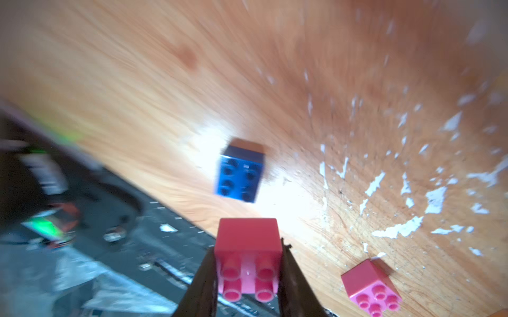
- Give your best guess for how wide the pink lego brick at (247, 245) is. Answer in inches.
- 1.1 inches
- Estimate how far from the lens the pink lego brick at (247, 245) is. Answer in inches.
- 3.1 inches
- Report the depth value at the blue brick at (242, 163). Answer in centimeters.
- 12.2 centimeters
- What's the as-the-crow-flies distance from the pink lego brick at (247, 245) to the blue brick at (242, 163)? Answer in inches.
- 2.1 inches
